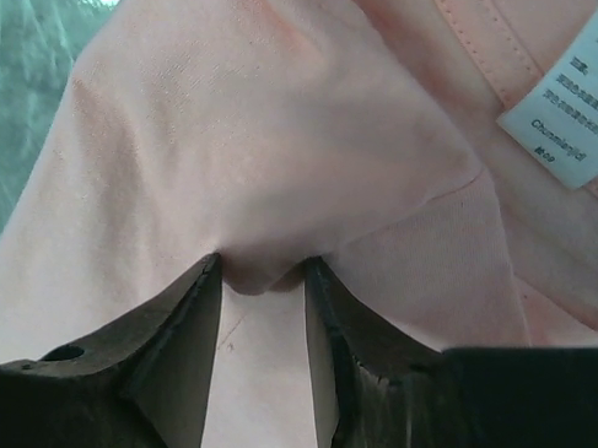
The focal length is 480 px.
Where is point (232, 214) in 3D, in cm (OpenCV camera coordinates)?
(-1.9, -0.3, 13.6)

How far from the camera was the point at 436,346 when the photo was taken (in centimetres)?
14.0

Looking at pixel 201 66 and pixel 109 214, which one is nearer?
pixel 201 66

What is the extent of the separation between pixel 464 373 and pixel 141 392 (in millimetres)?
53

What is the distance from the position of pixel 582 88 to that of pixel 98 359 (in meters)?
0.12

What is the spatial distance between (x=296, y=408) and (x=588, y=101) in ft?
0.44

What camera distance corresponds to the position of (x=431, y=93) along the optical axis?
12.0cm

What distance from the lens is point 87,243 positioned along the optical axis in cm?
15.9

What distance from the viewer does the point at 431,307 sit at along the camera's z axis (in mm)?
136

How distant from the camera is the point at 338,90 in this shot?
114 mm

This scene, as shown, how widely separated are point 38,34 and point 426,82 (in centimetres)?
11.4

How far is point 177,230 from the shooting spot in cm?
14.9

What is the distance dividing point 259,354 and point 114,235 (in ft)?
0.21

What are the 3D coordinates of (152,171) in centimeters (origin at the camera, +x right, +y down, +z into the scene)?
(-4.4, -1.6, 14.3)

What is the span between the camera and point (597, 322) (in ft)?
0.45

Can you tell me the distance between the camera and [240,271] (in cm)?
14.7

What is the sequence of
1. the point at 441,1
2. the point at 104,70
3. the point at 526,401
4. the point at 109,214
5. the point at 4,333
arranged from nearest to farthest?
the point at 526,401 → the point at 441,1 → the point at 104,70 → the point at 109,214 → the point at 4,333

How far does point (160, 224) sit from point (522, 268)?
10.7cm

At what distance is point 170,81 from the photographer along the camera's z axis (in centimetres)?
12.7

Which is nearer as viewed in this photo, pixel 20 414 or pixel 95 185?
pixel 20 414

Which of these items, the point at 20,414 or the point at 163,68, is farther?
the point at 163,68

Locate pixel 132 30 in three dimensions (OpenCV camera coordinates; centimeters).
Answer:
(-4.5, -5.2, 12.5)

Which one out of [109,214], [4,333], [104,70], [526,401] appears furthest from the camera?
[4,333]
